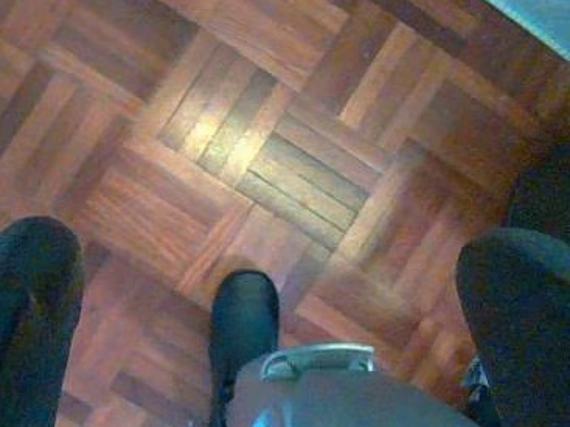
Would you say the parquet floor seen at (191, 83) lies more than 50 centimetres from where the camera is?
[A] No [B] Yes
B
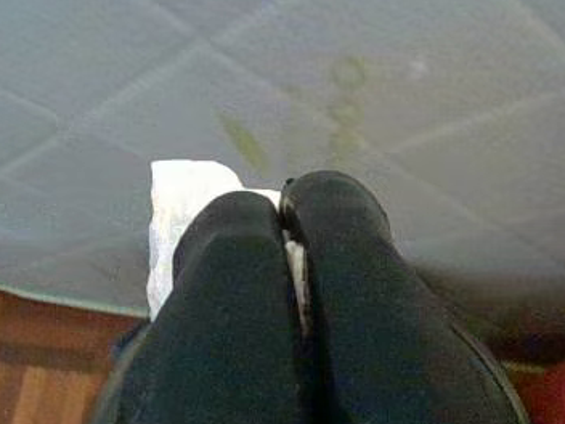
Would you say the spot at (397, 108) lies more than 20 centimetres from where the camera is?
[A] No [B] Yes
B
